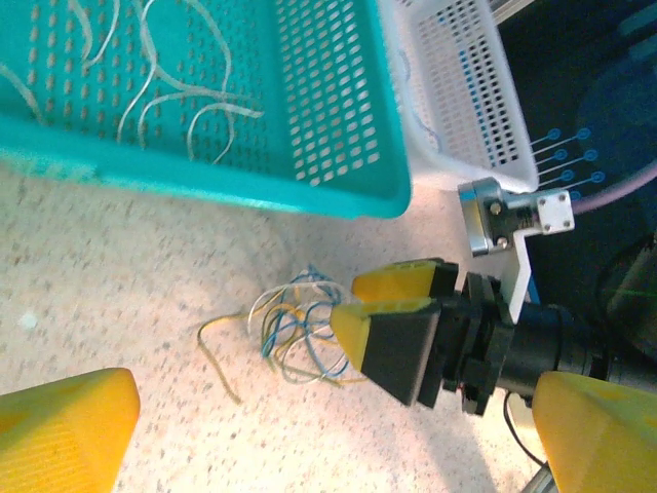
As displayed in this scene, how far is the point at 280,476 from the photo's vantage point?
275mm

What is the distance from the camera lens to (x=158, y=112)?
28.2cm

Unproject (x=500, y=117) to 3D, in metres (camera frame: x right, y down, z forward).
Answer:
(0.220, -0.164, 0.509)

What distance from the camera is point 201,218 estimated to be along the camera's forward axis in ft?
0.940

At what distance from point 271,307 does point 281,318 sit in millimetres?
12

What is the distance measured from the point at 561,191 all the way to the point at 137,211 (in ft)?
0.815

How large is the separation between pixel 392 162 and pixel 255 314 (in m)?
0.149

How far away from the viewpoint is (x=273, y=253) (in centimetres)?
32.1

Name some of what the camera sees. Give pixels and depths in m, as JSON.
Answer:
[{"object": "teal basket", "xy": [205, 183], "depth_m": 0.174}]

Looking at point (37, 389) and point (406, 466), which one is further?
point (406, 466)

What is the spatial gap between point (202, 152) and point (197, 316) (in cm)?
12.0

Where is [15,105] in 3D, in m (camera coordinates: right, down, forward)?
(-0.174, -0.078, 0.220)

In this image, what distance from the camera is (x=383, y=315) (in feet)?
0.717

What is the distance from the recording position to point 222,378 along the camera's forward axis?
265 mm

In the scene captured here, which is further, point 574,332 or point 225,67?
point 225,67

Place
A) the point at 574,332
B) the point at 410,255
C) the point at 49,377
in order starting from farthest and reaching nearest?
the point at 410,255 > the point at 574,332 > the point at 49,377

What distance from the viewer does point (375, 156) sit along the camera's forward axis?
0.961ft

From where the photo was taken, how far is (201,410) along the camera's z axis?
25.1 cm
